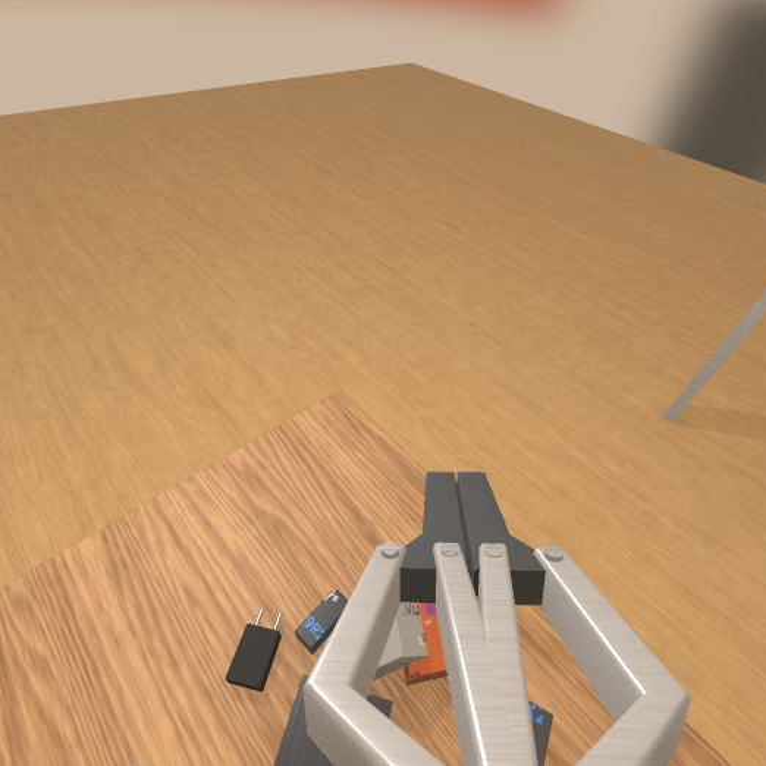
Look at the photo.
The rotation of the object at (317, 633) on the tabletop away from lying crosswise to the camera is 48 degrees.
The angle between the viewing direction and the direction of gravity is 42 degrees.
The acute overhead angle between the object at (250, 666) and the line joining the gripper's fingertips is 80 degrees.
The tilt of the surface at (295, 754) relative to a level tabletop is 0 degrees.
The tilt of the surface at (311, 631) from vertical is 89 degrees.
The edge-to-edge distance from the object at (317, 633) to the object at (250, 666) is 1.4 centimetres.
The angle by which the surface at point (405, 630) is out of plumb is 53 degrees.
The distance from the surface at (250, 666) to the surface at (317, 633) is 6.3 centimetres.
